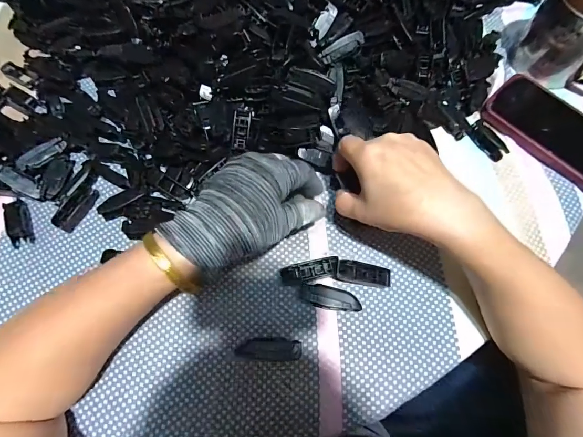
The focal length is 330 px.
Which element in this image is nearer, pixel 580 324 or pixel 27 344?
pixel 27 344

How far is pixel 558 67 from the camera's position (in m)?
0.39

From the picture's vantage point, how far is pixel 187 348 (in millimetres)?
290

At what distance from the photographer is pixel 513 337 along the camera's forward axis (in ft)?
0.89

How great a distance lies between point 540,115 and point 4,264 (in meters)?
0.64

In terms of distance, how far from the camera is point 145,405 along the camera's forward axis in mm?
272

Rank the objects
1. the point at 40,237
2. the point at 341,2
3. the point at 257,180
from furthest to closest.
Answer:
the point at 341,2 > the point at 40,237 > the point at 257,180

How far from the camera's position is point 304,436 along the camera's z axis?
0.871ft

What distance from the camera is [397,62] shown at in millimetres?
375

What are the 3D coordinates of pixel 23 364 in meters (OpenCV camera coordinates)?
(-0.190, 0.103, 0.234)

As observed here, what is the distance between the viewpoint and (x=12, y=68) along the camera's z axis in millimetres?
393

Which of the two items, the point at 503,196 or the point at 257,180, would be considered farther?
the point at 503,196

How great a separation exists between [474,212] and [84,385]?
1.032ft

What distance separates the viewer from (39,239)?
32.6cm

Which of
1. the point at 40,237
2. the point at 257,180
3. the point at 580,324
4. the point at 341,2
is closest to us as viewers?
the point at 257,180

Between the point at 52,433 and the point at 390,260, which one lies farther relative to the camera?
the point at 390,260

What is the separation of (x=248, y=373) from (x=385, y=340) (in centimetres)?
12.3

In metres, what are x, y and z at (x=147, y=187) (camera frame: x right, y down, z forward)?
(-0.146, -0.031, 0.333)

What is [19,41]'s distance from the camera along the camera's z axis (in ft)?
1.35

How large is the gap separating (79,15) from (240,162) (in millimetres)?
296

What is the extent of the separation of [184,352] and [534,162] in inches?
15.98

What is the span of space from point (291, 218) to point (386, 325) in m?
0.14

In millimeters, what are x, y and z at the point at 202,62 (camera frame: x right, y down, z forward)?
(-86, -152, 322)
